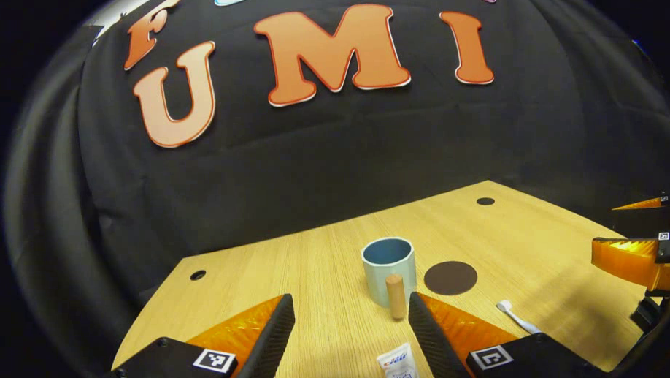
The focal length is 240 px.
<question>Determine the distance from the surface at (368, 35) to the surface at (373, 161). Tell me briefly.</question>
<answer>It's about 0.432 meters.</answer>
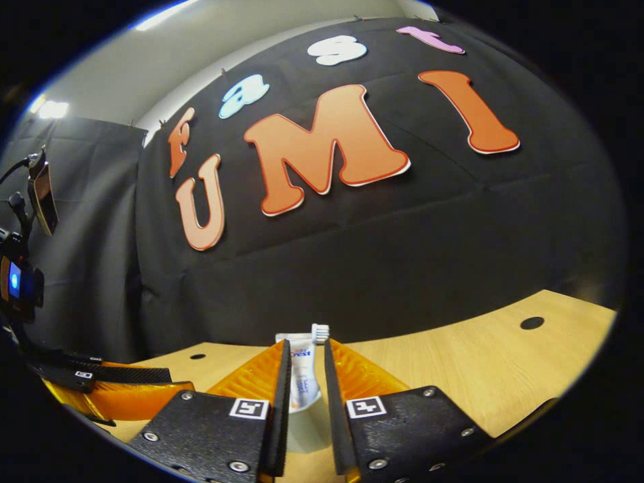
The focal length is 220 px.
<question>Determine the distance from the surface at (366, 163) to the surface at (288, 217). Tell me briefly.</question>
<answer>It's about 0.229 meters.</answer>
